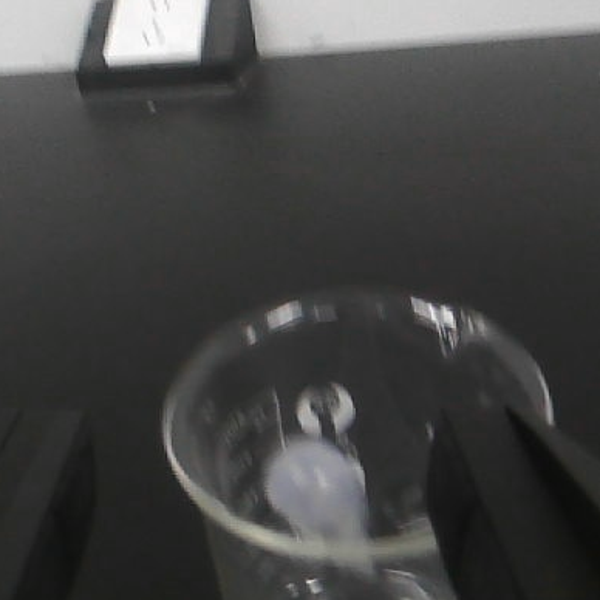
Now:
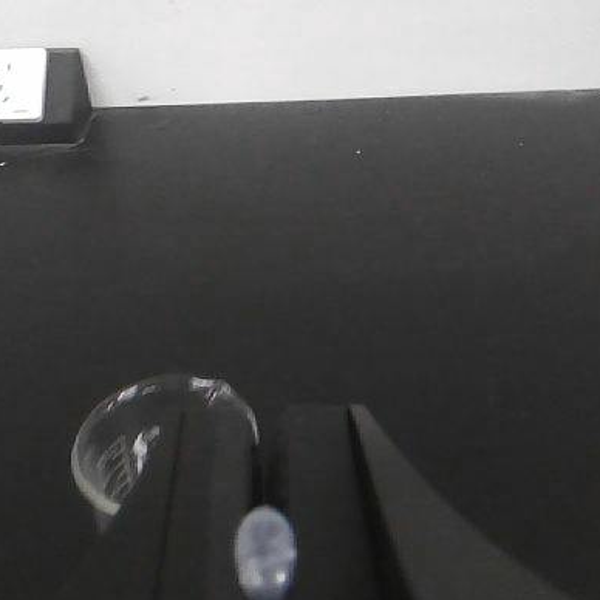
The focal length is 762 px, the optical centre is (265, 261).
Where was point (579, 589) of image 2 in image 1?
out of view
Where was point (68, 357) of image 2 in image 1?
[205, 308]
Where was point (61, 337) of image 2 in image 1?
[197, 284]
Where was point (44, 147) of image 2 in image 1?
[201, 92]
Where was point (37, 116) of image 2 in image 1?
[195, 56]
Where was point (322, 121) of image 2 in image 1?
[546, 53]
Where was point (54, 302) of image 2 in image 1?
[194, 244]
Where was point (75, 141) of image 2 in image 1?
[236, 84]
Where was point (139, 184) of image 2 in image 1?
[309, 123]
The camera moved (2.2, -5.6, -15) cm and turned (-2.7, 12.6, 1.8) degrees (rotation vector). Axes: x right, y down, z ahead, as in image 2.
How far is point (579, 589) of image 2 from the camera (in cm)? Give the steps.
Same point in image 1: out of view, so can't triangulate
Estimated depth ≈ 35.3 cm
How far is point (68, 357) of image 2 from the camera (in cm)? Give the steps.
Same point in image 1: (205, 308)
Lens distortion: small
Corrected for the turn = (205, 308) rotated by (2.7, -12.6, -1.8) degrees = (32, 278)
Parallax in y = 278 - 357 = -79 px
Pixels from centre = 278 - 261 = 17 px
Depth = (focal length * move down - pixels from centre * move ahead) / parallax = (762 * (-5.6) - 17 * (-15)) / (-79) = (-4267.2 - (-255)) / (-79) = -4012.2 / (-79) = 50.8 cm
